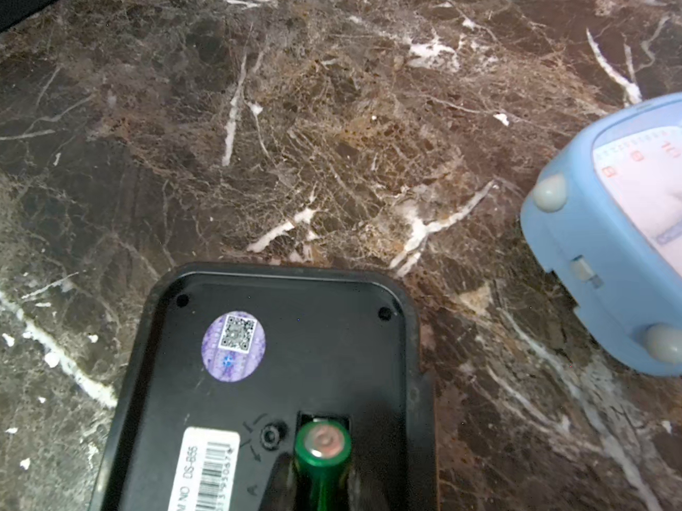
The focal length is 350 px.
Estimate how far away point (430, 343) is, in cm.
15.4
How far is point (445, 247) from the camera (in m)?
0.170
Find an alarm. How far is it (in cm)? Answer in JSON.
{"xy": [672, 211], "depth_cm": 12.8}
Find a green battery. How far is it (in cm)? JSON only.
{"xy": [323, 446], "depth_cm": 8.0}
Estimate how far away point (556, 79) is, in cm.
20.2
